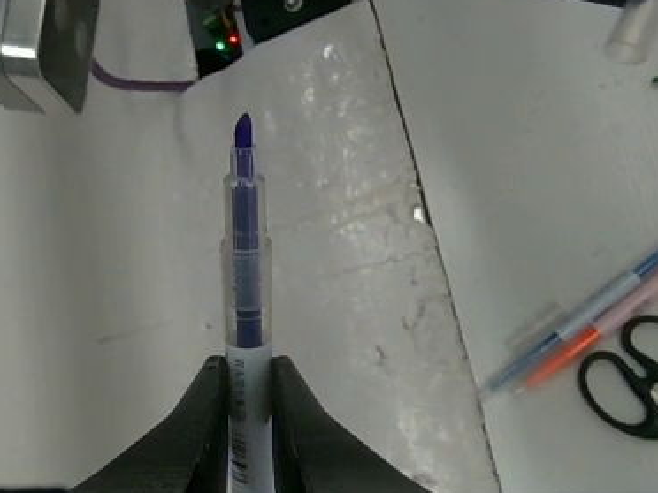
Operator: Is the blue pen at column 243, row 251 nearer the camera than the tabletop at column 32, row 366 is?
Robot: yes
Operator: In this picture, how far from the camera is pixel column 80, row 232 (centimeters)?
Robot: 48.2
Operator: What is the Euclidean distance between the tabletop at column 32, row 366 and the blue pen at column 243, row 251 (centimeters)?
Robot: 39.8
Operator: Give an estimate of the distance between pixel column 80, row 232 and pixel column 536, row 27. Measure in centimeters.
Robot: 32.3
